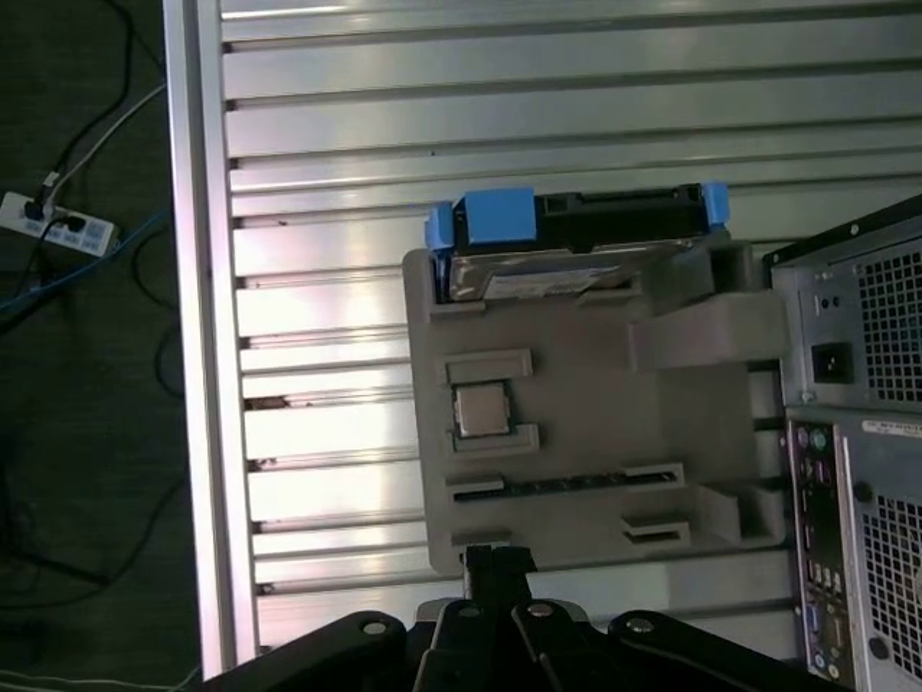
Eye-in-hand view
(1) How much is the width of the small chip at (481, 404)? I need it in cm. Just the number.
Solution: 3.3
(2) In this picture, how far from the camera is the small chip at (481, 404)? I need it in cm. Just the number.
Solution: 35.7
